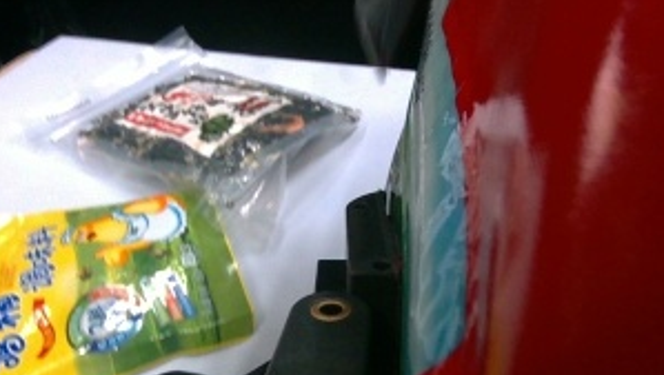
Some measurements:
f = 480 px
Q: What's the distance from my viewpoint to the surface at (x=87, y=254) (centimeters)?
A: about 29.9 cm
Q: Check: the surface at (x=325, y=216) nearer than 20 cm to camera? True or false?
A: false
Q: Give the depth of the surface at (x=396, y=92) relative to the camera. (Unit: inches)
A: about 19.6 in
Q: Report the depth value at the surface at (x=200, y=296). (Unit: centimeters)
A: about 28.1 cm
